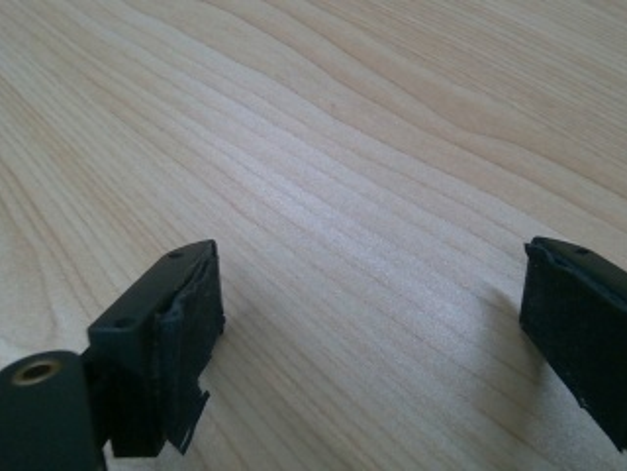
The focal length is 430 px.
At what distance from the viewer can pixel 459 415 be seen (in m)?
0.100

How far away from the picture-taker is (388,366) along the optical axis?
0.349 feet

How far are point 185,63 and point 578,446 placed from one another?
17.0cm

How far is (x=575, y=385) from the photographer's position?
75 mm

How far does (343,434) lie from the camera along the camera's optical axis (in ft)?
0.326

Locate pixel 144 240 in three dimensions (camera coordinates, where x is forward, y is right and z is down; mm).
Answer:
(126, -49, 1)

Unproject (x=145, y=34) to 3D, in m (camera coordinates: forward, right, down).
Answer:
(0.169, -0.065, -0.079)

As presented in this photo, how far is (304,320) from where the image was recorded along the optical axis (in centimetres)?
11.3

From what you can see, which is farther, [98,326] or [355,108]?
[355,108]

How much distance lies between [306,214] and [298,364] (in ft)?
0.142

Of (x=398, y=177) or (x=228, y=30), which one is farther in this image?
(x=228, y=30)

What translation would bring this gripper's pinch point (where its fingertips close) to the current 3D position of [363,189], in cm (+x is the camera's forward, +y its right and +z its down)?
(1.9, 0.1, -2.1)

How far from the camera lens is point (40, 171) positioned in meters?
0.138

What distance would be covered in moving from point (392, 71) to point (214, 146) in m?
0.069

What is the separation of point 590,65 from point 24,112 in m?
0.202

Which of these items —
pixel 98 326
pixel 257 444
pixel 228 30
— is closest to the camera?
pixel 98 326

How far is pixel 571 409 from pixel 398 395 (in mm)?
42

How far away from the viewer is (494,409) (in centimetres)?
10.0

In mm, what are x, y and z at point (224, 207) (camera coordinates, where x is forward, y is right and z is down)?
(130, -27, -9)

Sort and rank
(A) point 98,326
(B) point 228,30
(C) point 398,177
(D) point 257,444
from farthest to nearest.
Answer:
(B) point 228,30, (C) point 398,177, (D) point 257,444, (A) point 98,326

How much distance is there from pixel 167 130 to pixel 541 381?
134mm

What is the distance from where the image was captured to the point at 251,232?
125mm

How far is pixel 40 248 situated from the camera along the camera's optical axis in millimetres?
125

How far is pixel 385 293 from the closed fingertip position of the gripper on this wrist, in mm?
11

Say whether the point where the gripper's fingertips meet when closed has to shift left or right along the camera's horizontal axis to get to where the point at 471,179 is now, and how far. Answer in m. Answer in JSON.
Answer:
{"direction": "right", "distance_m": 0.034}

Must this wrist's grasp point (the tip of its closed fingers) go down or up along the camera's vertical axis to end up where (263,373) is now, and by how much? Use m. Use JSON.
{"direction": "down", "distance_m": 0.028}

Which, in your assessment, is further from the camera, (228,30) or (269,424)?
(228,30)
